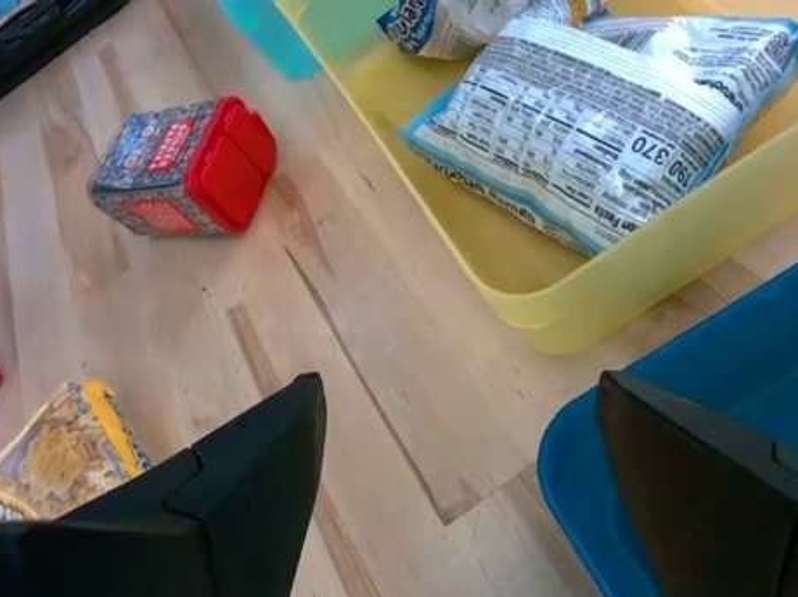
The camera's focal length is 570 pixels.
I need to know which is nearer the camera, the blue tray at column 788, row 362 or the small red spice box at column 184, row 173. blue tray
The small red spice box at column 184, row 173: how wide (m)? 0.096
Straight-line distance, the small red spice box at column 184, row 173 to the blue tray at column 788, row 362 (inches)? 10.7
